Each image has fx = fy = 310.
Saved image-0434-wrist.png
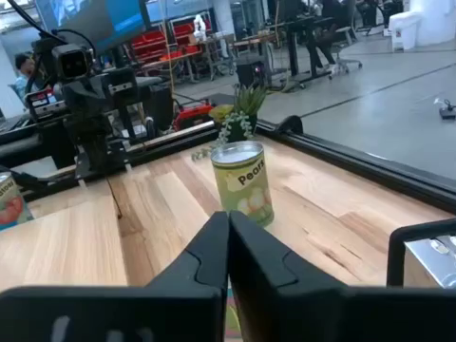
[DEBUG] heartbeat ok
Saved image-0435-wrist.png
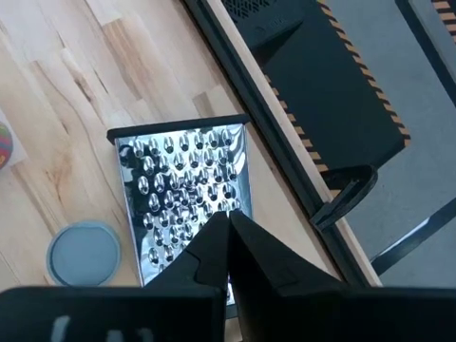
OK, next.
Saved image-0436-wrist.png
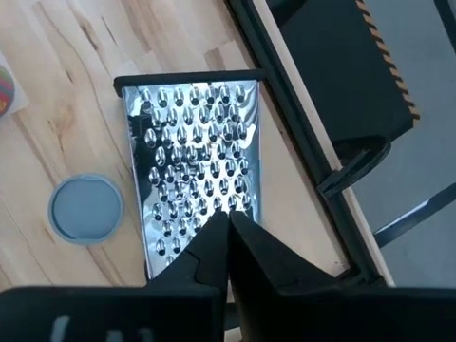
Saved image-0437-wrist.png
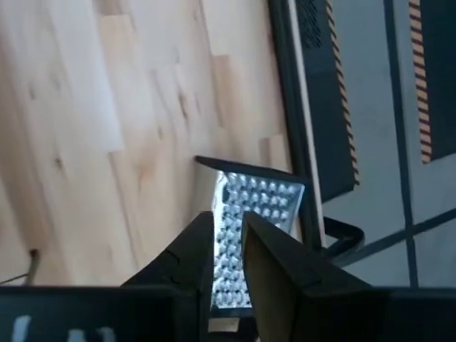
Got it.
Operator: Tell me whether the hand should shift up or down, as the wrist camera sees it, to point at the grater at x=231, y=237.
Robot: Down.
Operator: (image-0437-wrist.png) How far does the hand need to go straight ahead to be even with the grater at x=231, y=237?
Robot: 21.0 centimetres.
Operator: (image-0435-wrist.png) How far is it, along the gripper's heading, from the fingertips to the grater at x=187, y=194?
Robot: 15.3 centimetres.
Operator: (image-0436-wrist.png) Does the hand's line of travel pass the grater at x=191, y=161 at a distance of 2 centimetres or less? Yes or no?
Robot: No.
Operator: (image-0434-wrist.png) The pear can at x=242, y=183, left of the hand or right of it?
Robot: Right.
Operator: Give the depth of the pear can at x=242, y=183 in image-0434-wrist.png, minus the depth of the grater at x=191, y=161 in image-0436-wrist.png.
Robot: 11.3 centimetres.
